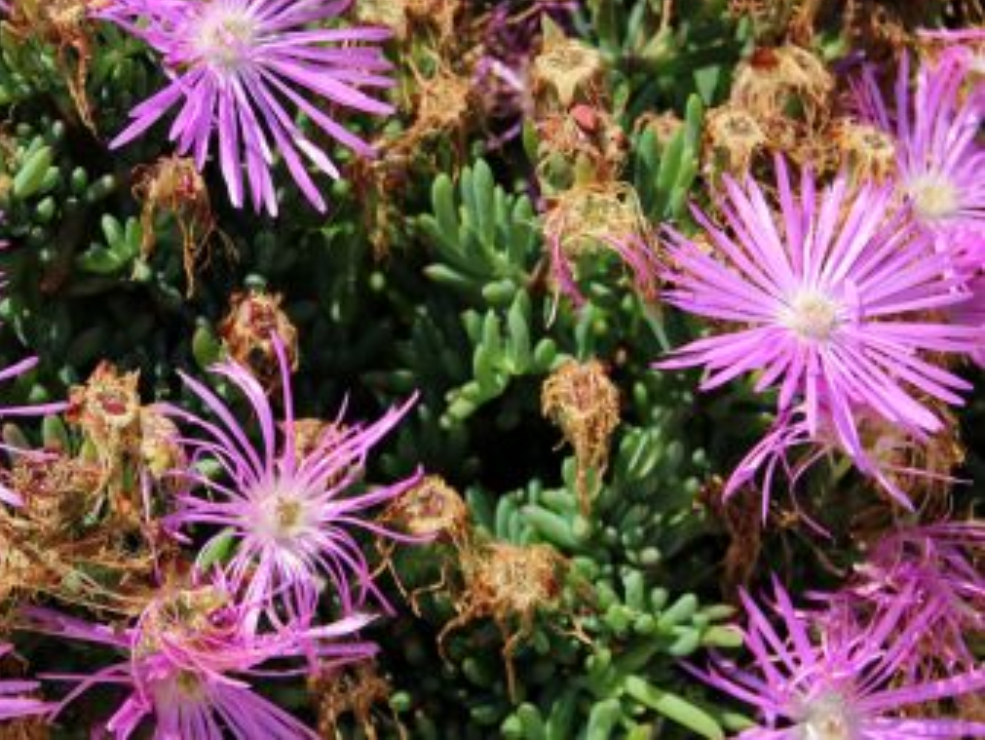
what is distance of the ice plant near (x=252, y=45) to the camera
It's about 44.3 centimetres away.
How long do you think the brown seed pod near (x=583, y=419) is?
About 2.1 centimetres.
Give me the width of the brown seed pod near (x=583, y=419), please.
I'd say 1.0 centimetres.
